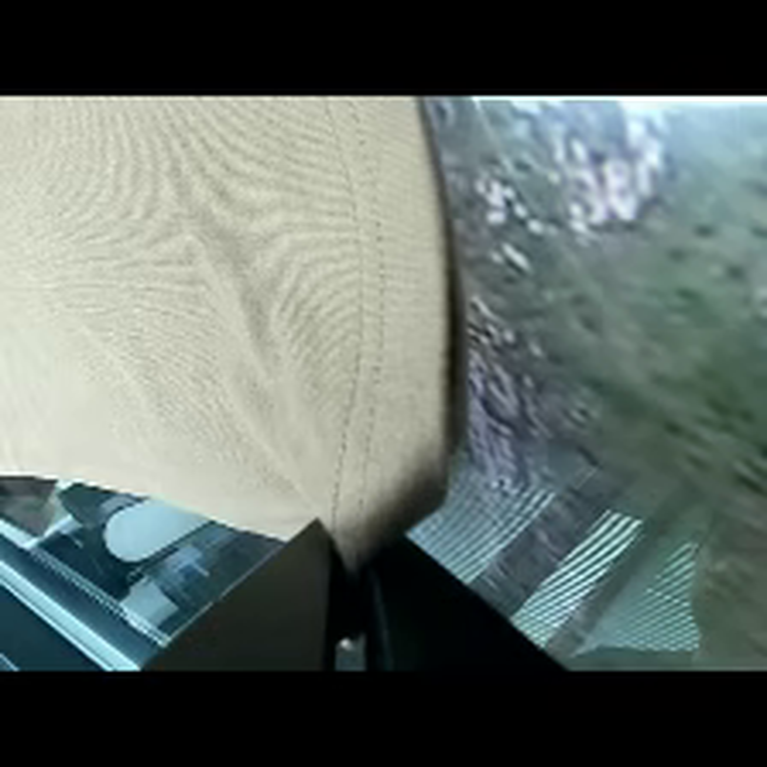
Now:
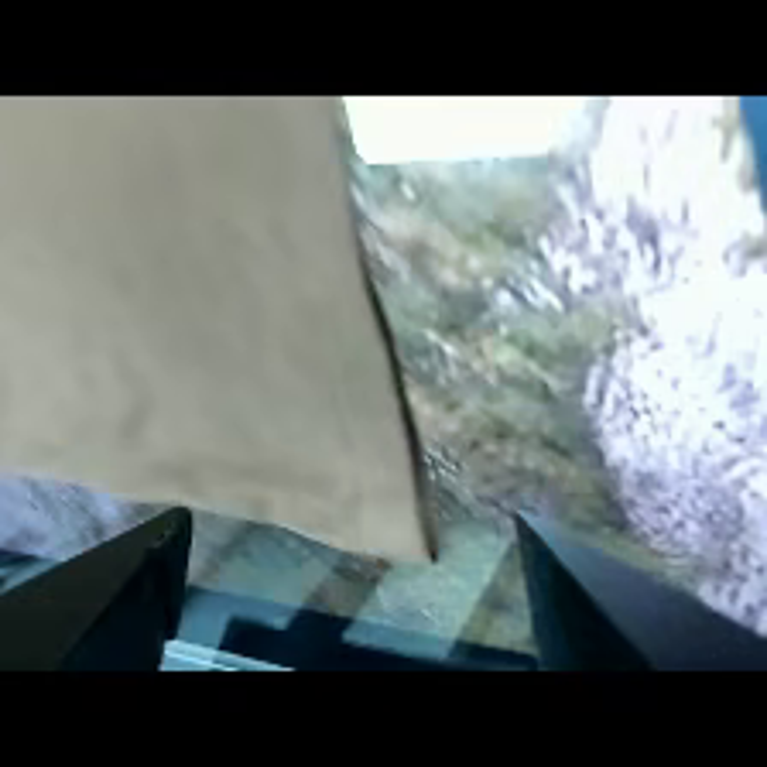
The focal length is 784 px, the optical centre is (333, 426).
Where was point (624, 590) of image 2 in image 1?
on the gripper
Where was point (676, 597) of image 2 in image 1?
on the gripper
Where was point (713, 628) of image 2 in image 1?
on the gripper
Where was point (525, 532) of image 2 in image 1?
on the gripper
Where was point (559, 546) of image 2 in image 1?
on the gripper
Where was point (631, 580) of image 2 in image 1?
on the gripper
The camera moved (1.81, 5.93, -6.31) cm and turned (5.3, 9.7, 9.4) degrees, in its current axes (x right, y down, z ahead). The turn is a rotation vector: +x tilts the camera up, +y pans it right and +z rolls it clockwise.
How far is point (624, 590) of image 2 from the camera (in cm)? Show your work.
Same point in image 1: it moves with the camera, so can't triangulate
Depth ≈ 13.6 cm
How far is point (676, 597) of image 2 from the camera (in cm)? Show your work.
Same point in image 1: it moves with the camera, so can't triangulate
Depth ≈ 13.3 cm
